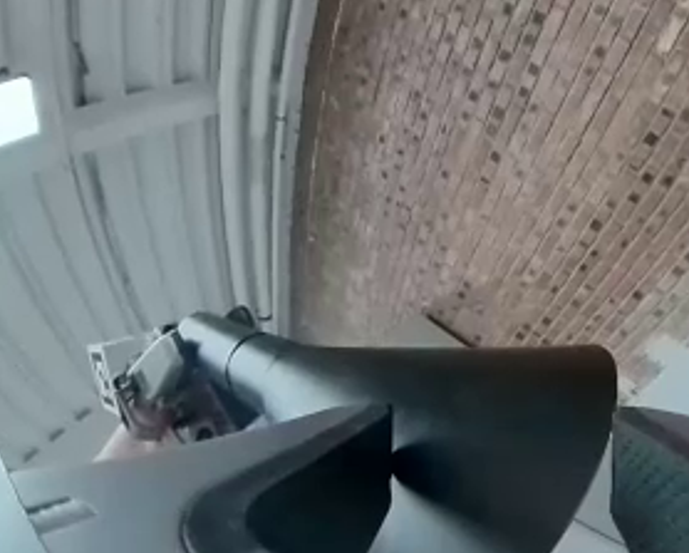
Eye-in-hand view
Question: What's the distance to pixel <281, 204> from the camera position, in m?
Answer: 2.21 m.

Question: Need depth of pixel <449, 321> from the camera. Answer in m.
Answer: 2.06 m.

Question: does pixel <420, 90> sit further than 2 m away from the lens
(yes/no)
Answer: No.

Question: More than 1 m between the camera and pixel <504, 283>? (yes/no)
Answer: Yes.

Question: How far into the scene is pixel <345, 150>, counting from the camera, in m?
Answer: 2.05 m.

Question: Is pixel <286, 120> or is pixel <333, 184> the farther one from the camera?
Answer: Pixel <333, 184>.

